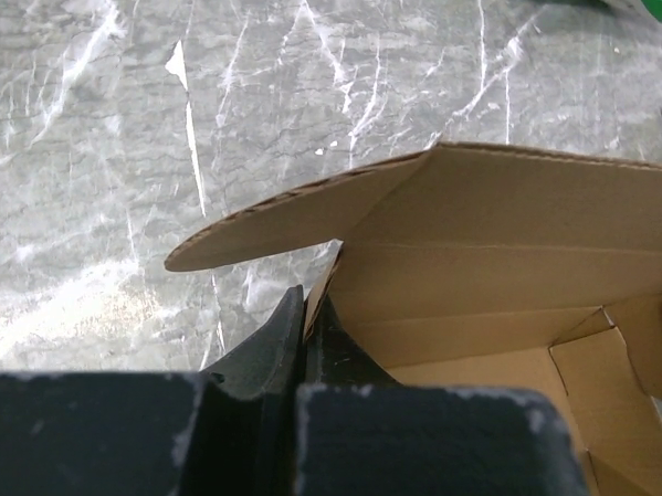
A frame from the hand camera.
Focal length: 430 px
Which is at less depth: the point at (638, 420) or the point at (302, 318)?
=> The point at (302, 318)
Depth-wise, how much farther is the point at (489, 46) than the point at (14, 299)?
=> ~11.3 cm
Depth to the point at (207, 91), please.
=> ~23.7 cm
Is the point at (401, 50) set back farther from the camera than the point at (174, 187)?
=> Yep
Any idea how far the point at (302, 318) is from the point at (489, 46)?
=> ~27.5 cm
